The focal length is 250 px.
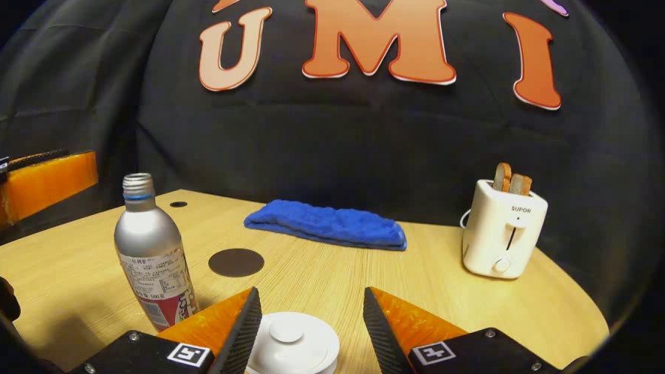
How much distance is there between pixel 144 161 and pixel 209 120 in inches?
17.44

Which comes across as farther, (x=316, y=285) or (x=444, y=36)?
(x=444, y=36)

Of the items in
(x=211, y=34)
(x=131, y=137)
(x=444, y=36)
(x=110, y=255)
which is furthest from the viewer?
(x=131, y=137)

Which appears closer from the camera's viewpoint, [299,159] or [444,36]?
[444,36]

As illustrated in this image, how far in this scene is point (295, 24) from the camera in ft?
1.724

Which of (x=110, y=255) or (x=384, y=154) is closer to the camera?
(x=110, y=255)

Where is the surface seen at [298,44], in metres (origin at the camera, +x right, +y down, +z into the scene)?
(-0.082, -0.444, 0.542)

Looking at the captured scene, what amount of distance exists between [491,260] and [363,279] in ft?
0.749

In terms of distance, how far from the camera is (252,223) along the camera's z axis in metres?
0.549

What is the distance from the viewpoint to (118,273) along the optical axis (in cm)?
25.8

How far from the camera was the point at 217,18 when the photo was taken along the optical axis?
23.00 inches

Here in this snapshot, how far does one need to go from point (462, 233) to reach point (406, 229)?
0.155 m

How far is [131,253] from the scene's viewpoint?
0.424 ft

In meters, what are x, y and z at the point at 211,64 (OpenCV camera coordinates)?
(-0.398, -0.475, 0.632)

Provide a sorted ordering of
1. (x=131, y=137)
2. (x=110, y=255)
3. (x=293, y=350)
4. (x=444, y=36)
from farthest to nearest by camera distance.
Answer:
1. (x=131, y=137)
2. (x=444, y=36)
3. (x=110, y=255)
4. (x=293, y=350)

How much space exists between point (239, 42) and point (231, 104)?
0.801 feet

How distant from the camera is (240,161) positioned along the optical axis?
0.682 m

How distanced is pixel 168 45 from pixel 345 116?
86.0 cm

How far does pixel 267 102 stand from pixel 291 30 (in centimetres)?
25.7

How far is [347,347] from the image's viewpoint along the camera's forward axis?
210mm

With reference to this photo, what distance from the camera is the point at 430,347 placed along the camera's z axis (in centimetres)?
7.0

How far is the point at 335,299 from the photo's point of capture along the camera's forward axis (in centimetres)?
30.5

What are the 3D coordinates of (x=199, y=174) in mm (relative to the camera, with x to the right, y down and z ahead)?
(-462, -51, 739)
